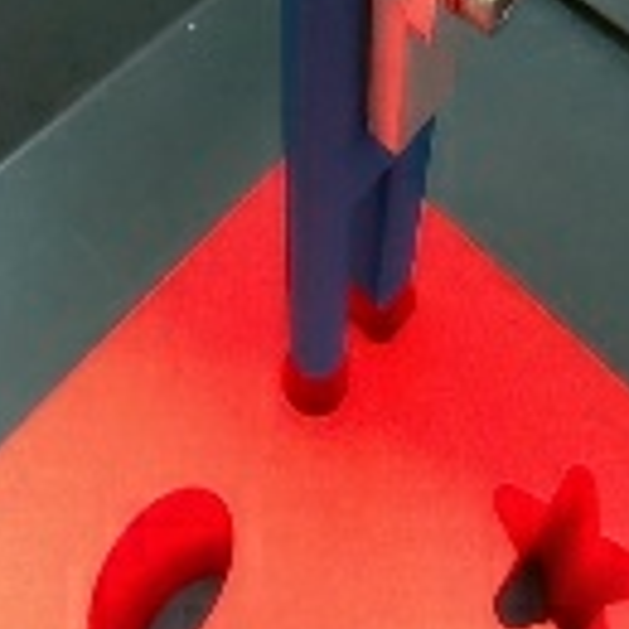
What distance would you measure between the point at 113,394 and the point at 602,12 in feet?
0.810

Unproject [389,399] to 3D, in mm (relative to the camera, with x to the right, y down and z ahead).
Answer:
(20, 16, 199)

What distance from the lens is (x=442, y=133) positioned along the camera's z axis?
30.2 cm

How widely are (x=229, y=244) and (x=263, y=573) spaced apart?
73 millimetres

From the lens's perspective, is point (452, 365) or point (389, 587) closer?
point (389, 587)

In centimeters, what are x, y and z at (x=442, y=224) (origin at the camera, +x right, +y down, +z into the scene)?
(3.8, -2.0, 22.3)

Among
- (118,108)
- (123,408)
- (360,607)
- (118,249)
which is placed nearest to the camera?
(360,607)

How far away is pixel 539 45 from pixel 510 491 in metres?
0.187

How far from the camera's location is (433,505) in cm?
18.7

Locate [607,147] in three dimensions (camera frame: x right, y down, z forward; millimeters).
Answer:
(119, -51, 301)

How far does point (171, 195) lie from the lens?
28.9 cm

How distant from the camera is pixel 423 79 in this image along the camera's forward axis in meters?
0.131

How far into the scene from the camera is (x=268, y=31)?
32.6cm

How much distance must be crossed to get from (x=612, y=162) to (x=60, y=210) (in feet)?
0.710

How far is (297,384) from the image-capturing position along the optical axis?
191 millimetres

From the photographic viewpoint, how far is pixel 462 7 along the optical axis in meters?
0.110

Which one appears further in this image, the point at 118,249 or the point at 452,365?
the point at 118,249

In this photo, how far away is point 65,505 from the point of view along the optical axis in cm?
18.7

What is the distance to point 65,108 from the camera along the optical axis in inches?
12.03

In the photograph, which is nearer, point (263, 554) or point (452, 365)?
point (263, 554)

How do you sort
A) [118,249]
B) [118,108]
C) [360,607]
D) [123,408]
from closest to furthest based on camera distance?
[360,607] → [123,408] → [118,249] → [118,108]

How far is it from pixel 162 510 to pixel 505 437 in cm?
8.7
